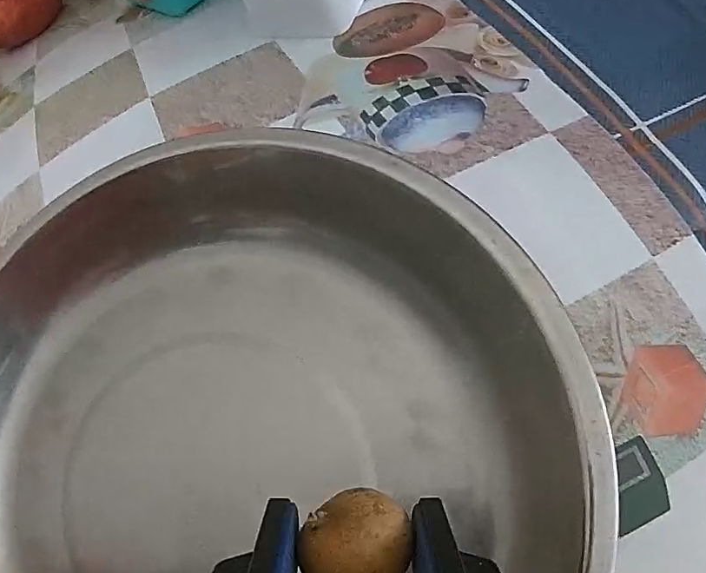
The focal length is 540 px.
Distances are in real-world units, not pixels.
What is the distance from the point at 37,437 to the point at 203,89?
169 millimetres

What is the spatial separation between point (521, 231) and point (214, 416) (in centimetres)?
11.8

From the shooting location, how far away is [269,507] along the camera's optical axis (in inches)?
4.30

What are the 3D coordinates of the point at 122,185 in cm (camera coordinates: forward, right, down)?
(17.6, -8.1, -3.9)

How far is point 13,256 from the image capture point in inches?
6.69

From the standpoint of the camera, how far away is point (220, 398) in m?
0.167

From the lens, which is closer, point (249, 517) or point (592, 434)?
point (592, 434)

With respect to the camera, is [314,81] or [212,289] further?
[314,81]

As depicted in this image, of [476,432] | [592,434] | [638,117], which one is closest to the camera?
[592,434]

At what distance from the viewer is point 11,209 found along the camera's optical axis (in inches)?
8.99

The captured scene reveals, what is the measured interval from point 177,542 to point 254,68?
0.665 feet

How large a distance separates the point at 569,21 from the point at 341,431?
21.2 cm

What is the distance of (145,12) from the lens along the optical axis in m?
0.283

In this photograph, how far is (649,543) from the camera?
0.122 metres

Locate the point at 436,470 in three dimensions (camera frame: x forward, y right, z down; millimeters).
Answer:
(143, 24, 52)

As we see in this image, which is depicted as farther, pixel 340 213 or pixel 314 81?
pixel 314 81

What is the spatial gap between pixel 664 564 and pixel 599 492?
0.049 m

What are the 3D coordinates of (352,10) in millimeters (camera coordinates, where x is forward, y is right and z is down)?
(233, 0, -134)

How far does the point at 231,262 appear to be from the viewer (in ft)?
0.606

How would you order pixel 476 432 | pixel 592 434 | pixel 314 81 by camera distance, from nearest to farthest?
pixel 592 434
pixel 476 432
pixel 314 81

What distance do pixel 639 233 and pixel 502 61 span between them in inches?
3.79

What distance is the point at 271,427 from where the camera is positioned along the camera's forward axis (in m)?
0.159

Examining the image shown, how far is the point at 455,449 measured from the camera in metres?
0.144
